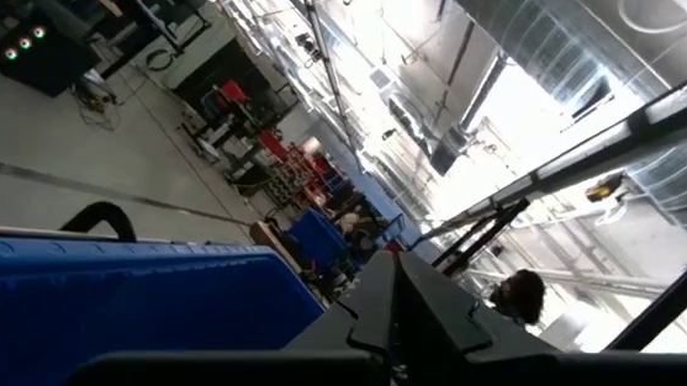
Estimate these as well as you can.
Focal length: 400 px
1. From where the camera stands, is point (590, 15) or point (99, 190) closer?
Looks like point (590, 15).
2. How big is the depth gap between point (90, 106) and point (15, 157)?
1.51 meters more distance.
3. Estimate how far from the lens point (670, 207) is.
Roughly 2.49 meters from the viewpoint.
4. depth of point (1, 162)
It's about 2.25 meters away.
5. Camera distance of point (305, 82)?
Roughly 6.18 meters from the viewpoint.
